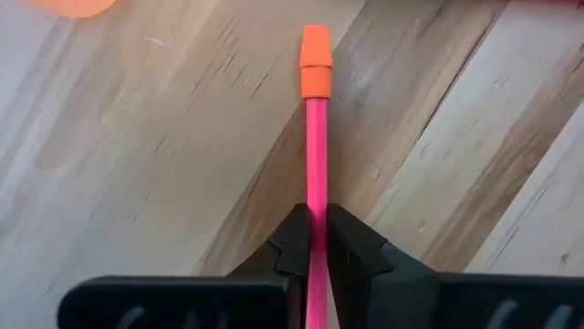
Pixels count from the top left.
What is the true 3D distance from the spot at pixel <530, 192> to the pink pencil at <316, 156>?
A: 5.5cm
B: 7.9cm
B
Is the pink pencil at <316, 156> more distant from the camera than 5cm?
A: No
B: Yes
B
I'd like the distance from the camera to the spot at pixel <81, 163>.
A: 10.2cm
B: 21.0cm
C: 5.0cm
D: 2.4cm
A
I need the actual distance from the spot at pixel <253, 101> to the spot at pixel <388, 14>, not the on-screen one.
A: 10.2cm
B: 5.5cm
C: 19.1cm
B
